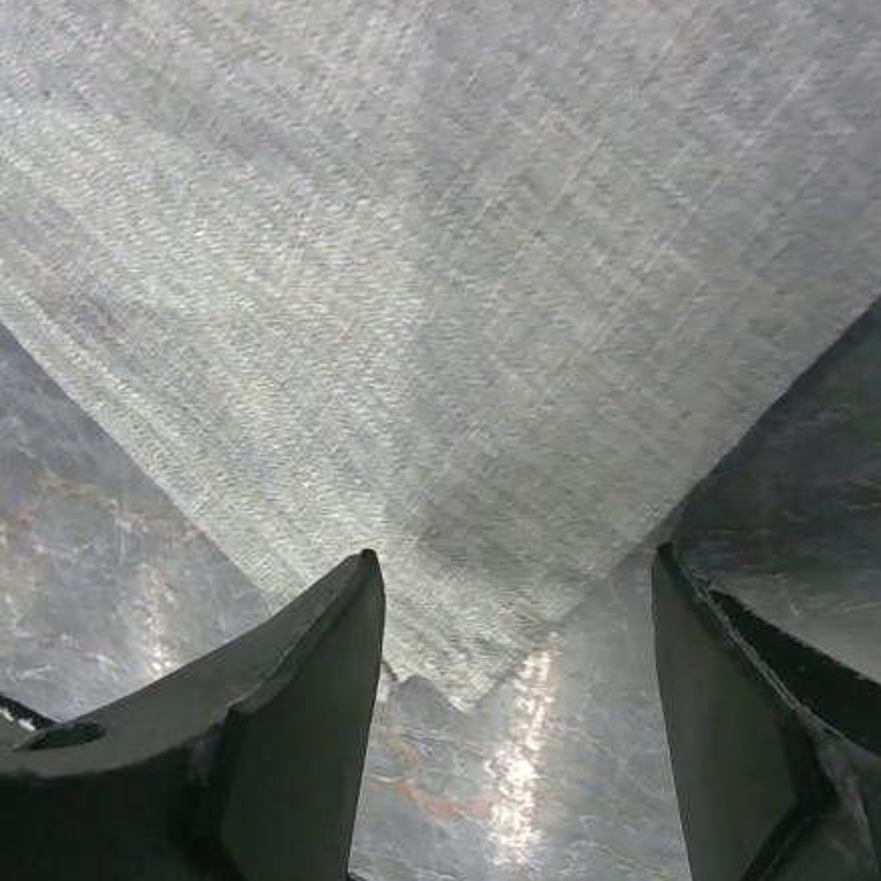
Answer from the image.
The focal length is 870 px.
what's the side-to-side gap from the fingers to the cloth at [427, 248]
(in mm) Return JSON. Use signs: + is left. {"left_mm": 15}
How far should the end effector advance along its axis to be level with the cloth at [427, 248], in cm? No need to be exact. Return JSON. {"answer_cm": 4}
